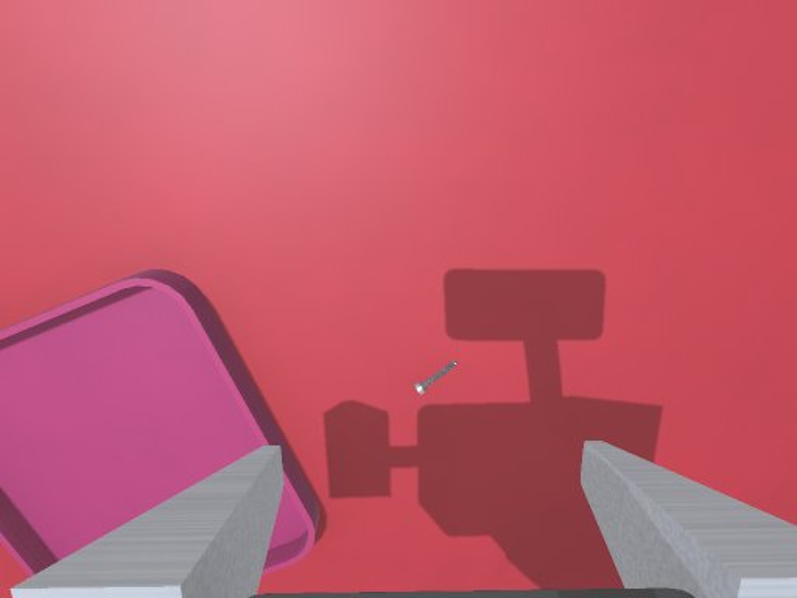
Based on this wrist cam shot, is the tray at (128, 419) left of where the TCP is now? Format: JSON
Answer:
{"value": true}
How far must I push the gripper forward so the fingertips line up with the tray (mm)? Format: JSON
Answer:
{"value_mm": 67}
How far must the end effector travel sideways and vertically to aim directly at the point at (347, 21) (mm)? Format: JSON Use signs: + is right and up.
Answer:
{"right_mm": -30, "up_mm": 147}
Along the direction of approach, how far does the point at (402, 429) lie ahead of the tips (mm)? Format: JSON
Answer:
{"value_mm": 75}
Quick one: lateral offset from the jaws to the bolt (mm)? Format: JSON Use signs: + is right.
Answer:
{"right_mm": 6}
What advance is still needed to bring the fingertips level with the bolt (mm)? Format: JSON
Answer:
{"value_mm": 71}
